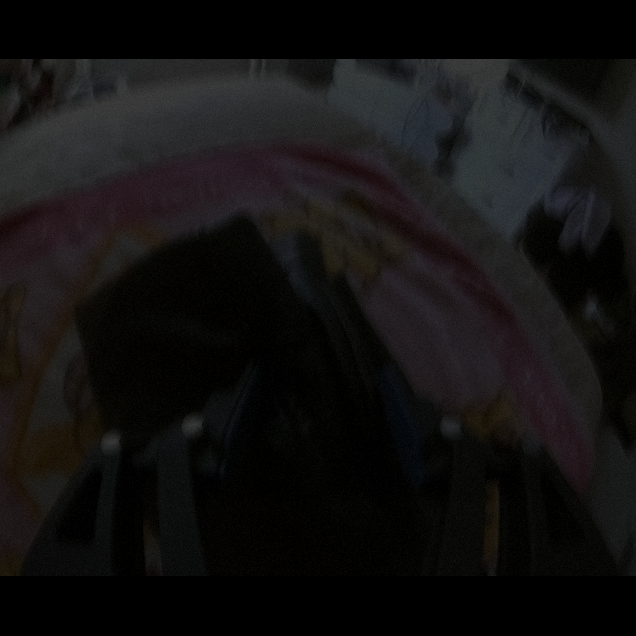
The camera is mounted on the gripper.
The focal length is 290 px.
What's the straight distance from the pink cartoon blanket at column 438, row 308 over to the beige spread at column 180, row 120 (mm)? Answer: 818 millimeters.
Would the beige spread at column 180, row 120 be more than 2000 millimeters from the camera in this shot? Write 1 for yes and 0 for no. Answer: 0
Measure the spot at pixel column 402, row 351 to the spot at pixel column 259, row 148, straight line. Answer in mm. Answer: 496 millimeters.
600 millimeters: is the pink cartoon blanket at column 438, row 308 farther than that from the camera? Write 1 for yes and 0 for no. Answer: 0
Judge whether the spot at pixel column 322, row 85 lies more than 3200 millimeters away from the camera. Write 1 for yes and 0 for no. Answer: 0
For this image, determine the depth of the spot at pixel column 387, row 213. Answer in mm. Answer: 451 millimeters.
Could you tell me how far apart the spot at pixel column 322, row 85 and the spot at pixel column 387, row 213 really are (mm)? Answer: 2402 millimeters.
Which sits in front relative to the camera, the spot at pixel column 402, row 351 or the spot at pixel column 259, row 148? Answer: The spot at pixel column 402, row 351.
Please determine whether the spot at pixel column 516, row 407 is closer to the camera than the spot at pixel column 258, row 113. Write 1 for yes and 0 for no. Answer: 1
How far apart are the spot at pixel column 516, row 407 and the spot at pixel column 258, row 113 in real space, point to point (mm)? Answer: 941 millimeters.
